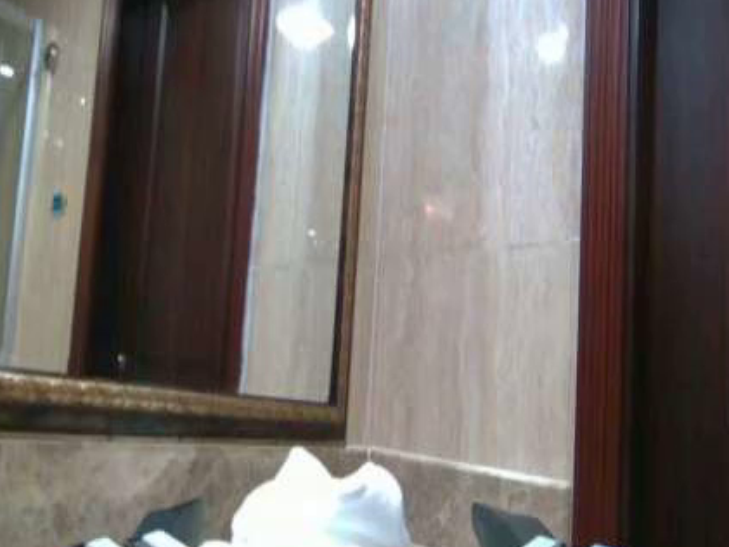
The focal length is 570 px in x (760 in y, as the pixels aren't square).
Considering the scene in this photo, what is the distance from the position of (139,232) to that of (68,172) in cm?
39.4

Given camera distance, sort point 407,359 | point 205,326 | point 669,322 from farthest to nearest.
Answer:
point 205,326, point 407,359, point 669,322

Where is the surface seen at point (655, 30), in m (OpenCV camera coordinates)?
(0.477, -0.299, 1.007)

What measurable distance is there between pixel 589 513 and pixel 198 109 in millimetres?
1330

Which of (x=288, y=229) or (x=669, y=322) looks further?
(x=288, y=229)

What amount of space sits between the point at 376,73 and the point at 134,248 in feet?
3.171

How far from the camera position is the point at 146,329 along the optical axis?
65.16 inches

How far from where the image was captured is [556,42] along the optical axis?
101.9 centimetres

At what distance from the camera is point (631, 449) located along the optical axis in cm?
85.4

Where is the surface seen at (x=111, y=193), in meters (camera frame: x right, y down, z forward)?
(-0.829, -0.199, 1.800)

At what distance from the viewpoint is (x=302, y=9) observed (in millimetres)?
1369

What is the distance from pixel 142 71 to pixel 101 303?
1.972ft

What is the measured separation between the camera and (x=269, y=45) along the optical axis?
1408 millimetres

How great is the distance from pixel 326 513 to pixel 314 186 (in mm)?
756

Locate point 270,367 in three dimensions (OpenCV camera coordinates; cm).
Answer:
(-21.0, 15.8, 124.0)

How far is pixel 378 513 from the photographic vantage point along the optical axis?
2.003 ft

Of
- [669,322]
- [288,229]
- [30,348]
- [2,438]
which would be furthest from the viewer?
[30,348]

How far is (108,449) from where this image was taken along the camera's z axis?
24.85 inches

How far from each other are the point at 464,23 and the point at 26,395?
90.7 centimetres

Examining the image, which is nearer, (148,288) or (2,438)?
(2,438)

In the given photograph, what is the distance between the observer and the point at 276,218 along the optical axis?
131.2 cm

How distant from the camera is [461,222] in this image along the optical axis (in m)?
1.057

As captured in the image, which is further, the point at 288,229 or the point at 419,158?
the point at 288,229
